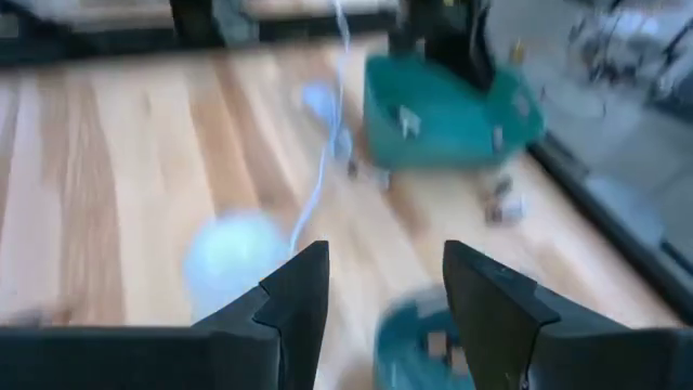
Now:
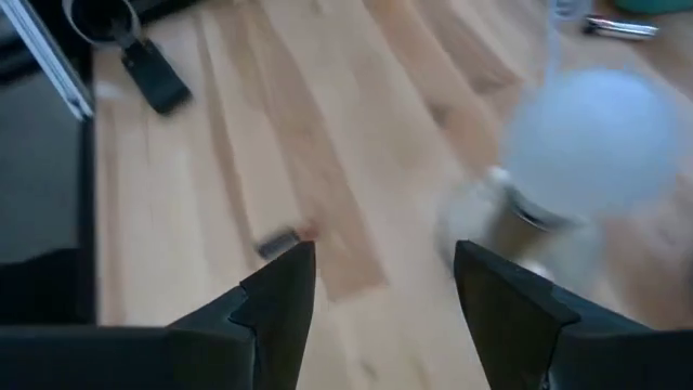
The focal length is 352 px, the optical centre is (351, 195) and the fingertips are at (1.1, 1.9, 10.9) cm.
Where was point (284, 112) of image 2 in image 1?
[79, 194]
